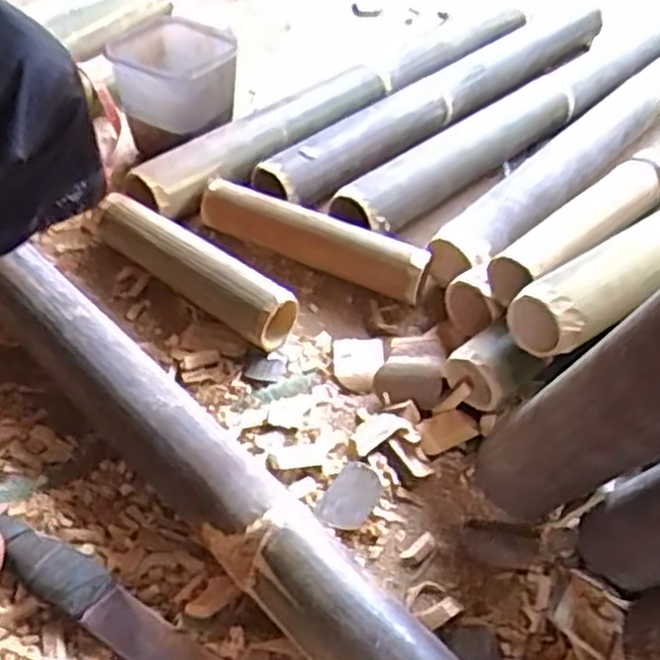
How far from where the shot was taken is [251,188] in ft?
2.523

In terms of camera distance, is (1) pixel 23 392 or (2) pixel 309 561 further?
(1) pixel 23 392

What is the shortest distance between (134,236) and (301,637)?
40.5 centimetres

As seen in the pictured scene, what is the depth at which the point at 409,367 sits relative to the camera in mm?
643

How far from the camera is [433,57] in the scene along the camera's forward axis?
0.975 meters

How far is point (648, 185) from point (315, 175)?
316mm

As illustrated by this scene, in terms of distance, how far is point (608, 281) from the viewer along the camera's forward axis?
1.881 feet

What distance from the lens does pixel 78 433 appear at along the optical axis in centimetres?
60.8

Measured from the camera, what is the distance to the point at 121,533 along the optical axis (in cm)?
54.4

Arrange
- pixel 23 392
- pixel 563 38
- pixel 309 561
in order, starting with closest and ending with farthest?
pixel 309 561, pixel 23 392, pixel 563 38

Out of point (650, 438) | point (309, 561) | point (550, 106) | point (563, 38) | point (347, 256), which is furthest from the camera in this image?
point (563, 38)

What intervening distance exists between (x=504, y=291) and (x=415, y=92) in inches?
13.82

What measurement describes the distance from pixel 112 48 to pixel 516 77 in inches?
19.76

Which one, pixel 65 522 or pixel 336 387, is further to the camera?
pixel 336 387

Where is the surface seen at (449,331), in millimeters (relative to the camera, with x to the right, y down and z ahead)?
(106, 1, 688)

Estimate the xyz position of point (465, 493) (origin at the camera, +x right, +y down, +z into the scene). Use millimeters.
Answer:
(101, 122, 578)

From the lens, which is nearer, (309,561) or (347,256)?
(309,561)

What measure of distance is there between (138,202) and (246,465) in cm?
32.4

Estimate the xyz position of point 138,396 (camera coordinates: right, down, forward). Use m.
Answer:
(-0.136, 0.048, 0.551)

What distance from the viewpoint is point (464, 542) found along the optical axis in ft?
1.805

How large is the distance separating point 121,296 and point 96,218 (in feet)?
0.271

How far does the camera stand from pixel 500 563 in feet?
1.766

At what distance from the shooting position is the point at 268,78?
44.43 inches
